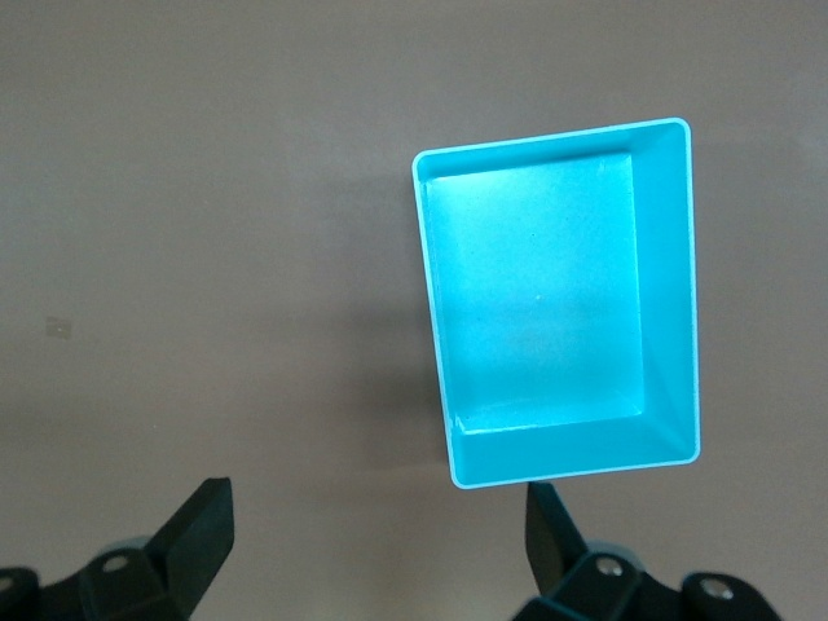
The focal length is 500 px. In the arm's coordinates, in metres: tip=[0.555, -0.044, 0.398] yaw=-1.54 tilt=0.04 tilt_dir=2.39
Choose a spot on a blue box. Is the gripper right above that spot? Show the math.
Blue box: pixel (559, 255)
Going straight down, the gripper lands at: (413, 315)
Offset right in the image: about 0.159 m
Offset up in the image: about 0.064 m
Image right, in the arm's axes = (cos(yaw), sin(yaw)) = (cos(-1.54), sin(-1.54)) = (0.031, -1.000)
Image up, in the arm's axes = (-sin(yaw), cos(yaw)) = (1.000, 0.031)
Move = offset right * image right + offset up * image up = 0.159 * (0.031, -1.000) + 0.064 * (1.000, 0.031) = (0.069, -0.157) m
Target = tip + move = (0.555, -0.044) + (0.069, -0.157) = (0.624, -0.201) m
Distance to move = sqrt(0.069^2 + (-0.157)^2) = 0.171 m
Lined up (within 0.02 m)? 0.171 >= 0.02, so no
